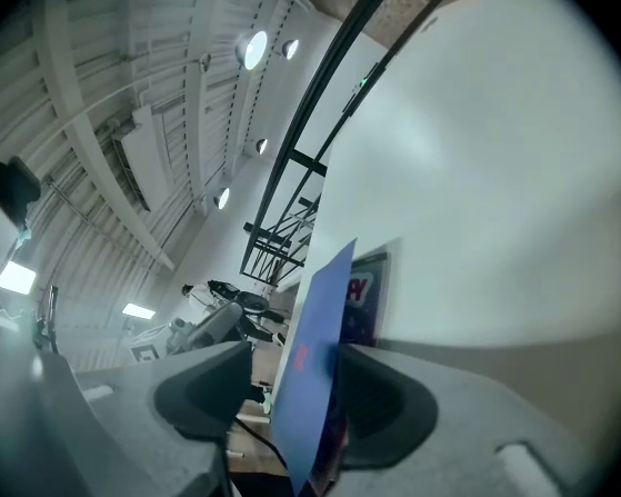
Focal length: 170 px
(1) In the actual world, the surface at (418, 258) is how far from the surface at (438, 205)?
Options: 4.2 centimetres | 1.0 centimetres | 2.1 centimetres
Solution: 4.2 centimetres
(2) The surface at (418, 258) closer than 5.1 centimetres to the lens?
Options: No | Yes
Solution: No
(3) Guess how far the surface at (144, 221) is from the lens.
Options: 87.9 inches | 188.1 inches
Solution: 87.9 inches
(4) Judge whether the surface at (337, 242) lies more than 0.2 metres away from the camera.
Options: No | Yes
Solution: Yes
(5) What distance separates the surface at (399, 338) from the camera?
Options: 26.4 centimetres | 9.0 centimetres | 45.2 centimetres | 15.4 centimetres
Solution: 9.0 centimetres
